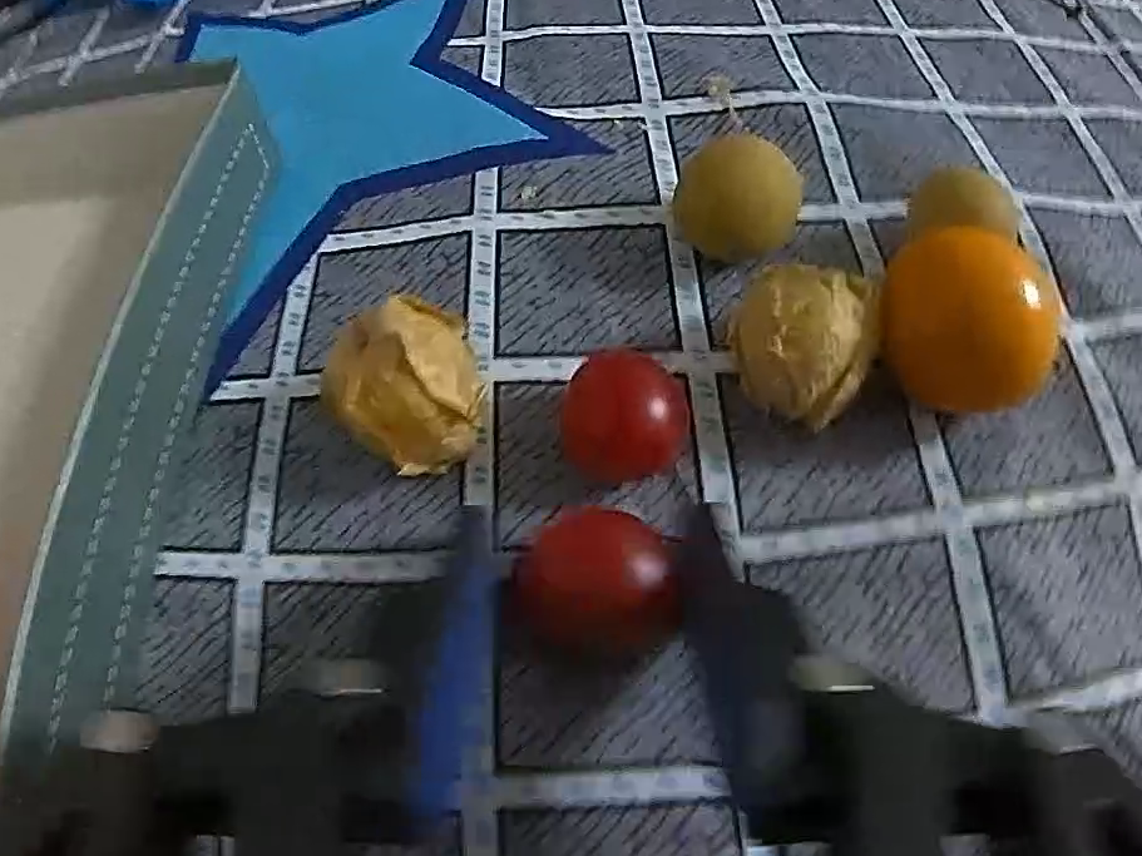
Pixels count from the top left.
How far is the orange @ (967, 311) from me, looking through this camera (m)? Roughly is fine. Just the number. 0.12
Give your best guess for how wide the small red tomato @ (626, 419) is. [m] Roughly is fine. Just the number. 0.02
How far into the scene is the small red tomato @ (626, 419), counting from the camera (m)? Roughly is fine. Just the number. 0.12
